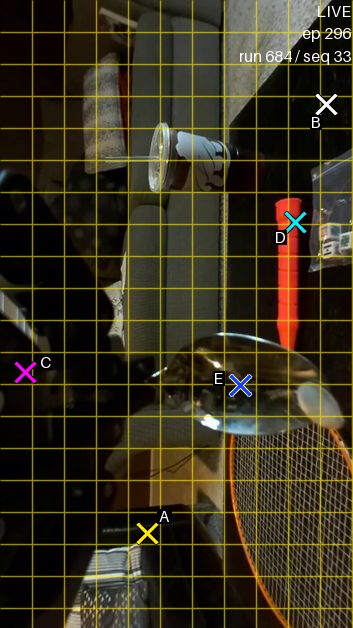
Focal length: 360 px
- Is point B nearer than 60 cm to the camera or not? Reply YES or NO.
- YES
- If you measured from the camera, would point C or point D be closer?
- Pretty sure it's point C.
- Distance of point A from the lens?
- Around 127.2 cm.
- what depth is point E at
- Approximately 15.1 cm.
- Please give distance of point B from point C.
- I get 44.1 cm.
